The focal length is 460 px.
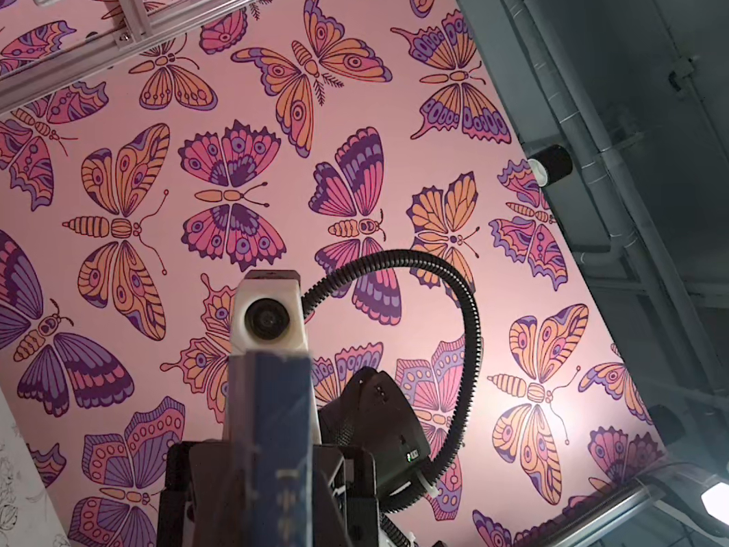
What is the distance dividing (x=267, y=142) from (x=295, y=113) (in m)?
0.069

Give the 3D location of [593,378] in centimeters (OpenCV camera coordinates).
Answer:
(39.4, 16.9, 94.4)

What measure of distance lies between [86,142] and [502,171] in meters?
0.723

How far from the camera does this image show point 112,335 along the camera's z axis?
0.686m

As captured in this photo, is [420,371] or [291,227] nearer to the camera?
[291,227]

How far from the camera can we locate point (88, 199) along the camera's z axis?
66.8cm

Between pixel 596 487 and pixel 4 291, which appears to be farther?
pixel 596 487

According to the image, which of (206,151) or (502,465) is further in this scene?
(502,465)

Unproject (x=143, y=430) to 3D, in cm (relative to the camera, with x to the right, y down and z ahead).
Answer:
(-35.8, 23.6, 70.5)

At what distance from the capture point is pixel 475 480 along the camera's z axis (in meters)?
0.880

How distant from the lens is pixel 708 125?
237.3 cm

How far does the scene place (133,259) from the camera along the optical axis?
692mm

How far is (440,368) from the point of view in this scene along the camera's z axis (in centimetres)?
85.5

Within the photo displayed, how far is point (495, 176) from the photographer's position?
88.2 cm

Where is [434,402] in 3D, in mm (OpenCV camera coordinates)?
(106, 203, 852)

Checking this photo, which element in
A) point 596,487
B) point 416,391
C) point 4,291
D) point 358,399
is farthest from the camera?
point 596,487

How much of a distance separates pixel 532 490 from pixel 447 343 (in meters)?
0.285

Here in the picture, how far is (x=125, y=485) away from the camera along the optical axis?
0.699m

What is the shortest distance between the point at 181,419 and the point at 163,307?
0.172m

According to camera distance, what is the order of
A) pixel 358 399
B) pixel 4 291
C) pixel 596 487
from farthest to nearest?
pixel 596 487, pixel 4 291, pixel 358 399

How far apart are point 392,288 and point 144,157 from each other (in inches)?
18.43

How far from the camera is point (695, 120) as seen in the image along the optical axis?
2.394 meters

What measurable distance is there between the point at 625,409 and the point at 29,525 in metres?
0.982
